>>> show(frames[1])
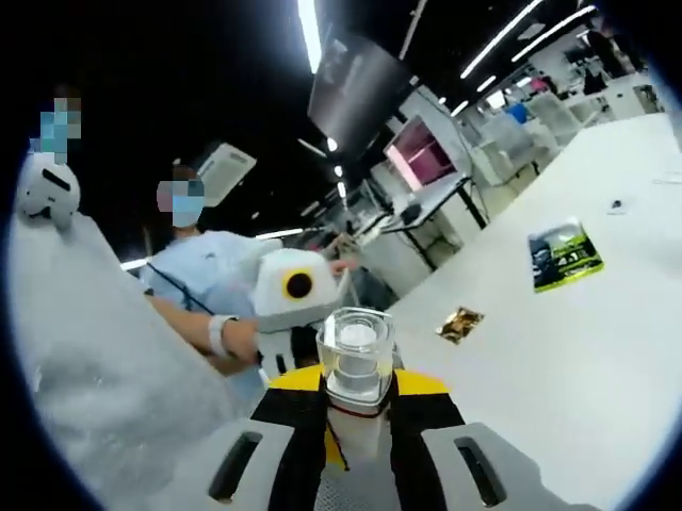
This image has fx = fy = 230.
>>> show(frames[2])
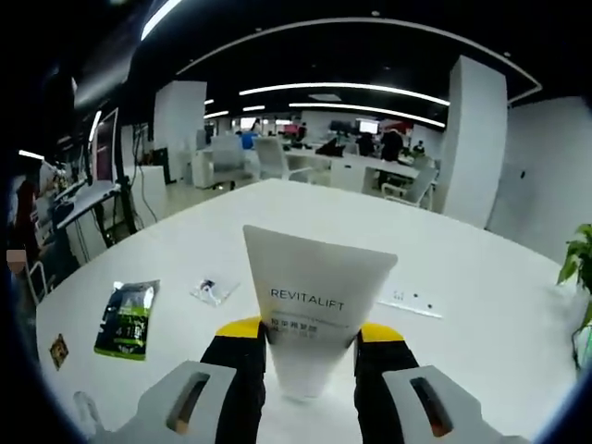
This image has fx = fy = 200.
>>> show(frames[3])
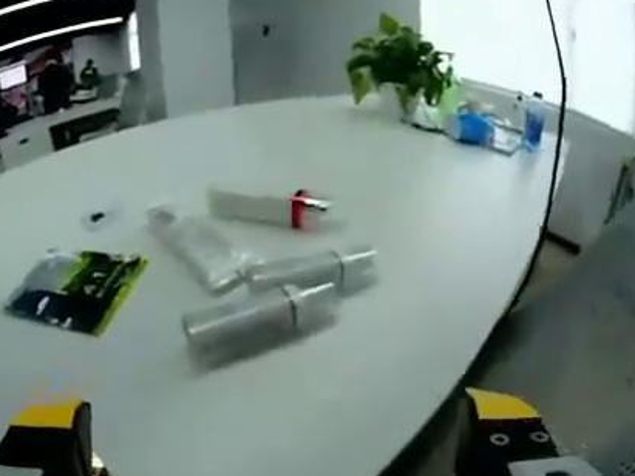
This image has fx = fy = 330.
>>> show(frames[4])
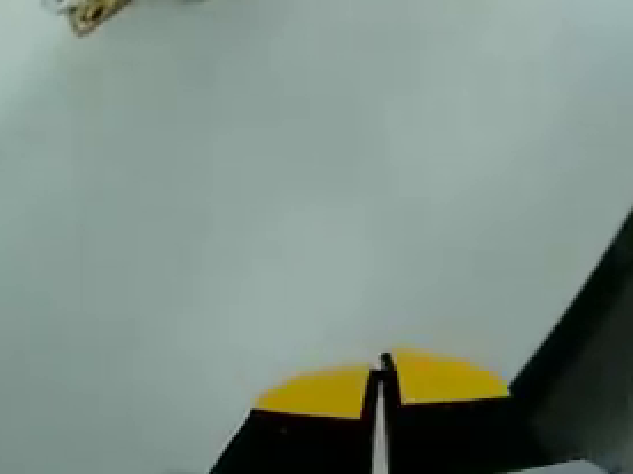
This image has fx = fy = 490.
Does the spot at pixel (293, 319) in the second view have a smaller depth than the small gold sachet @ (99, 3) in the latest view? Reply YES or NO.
YES

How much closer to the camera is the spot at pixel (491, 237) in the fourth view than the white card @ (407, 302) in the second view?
9.9 cm

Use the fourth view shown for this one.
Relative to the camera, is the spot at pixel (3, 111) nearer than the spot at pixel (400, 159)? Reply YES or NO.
NO

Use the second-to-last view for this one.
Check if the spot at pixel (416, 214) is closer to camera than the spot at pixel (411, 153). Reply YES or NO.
YES

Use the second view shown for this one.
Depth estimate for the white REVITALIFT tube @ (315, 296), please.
7.4 cm

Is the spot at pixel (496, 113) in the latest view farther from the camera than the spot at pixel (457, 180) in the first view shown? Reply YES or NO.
NO

